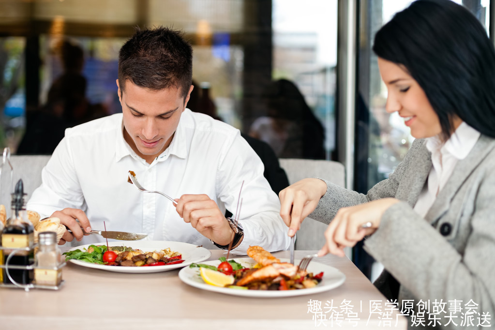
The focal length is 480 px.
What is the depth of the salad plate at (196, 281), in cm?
106.8
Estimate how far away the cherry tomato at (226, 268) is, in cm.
115.9
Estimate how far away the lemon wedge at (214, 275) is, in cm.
105.6
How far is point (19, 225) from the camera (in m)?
1.036
